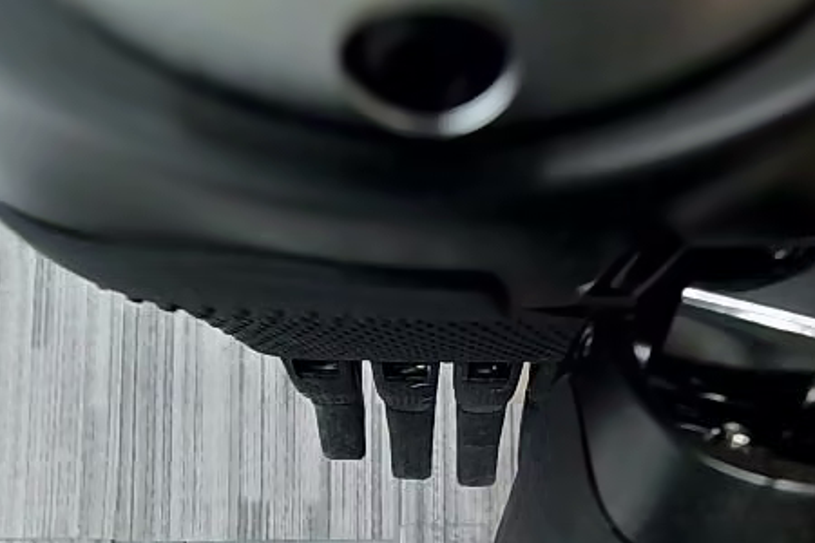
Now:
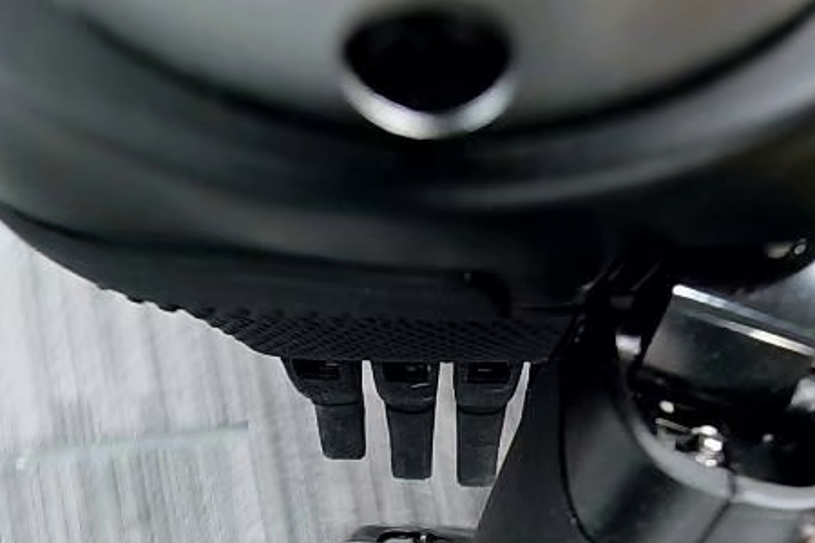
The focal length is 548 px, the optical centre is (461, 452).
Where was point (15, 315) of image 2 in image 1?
[217, 421]
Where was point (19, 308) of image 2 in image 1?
[220, 415]
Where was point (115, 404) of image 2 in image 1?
[285, 510]
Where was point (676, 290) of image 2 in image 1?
on the gripper
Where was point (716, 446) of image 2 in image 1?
on the gripper
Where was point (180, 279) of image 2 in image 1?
on the gripper
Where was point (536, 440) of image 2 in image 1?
on the gripper
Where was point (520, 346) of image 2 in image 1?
on the gripper
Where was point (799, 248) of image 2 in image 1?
on the gripper
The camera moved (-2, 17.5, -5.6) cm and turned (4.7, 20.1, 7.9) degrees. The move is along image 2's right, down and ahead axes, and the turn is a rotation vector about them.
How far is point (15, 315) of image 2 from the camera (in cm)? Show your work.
In image 1: (217, 421)
Lens distortion: small
With the camera's turn undone = (217, 421) rotated by (-4.7, -20.1, -7.9) degrees = (-69, 523)
Disparity in y = 523 − 315 = 208 px
Pixels from centre = 523 − 452 = 71 px
Depth = (focal length × move down − pixels from centre × move ahead) / disparity = (548 × 17.5 − 71 × (-5.6)) / 208 = (9590 − (-397.6)) / 208 = 9987.6 / 208 = 48.0 cm
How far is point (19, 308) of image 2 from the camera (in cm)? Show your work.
In image 1: (220, 415)
Lens distortion: small
With the camera's turn undone = (220, 415) rotated by (-4.7, -20.1, -7.9) degrees = (-65, 515)
Disparity in y = 515 − 308 = 207 px
Pixels from centre = 515 − 452 = 63 px
Depth = (focal length × move down − pixels from centre × move ahead) / disparity = (548 × 17.5 − 63 × (-5.6)) / 207 = (9590 − (-352.8)) / 207 = 9942.8 / 207 = 48.0 cm
